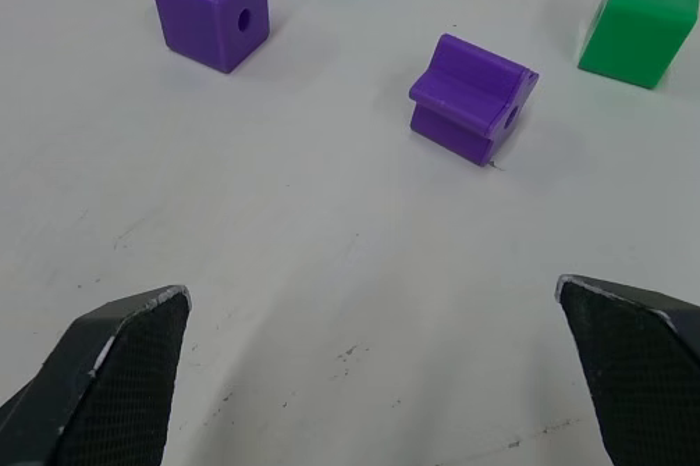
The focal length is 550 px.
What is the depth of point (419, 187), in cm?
18.1
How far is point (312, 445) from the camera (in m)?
0.130
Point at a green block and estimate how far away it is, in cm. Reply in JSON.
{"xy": [646, 15], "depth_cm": 19.0}
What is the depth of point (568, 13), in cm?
24.3
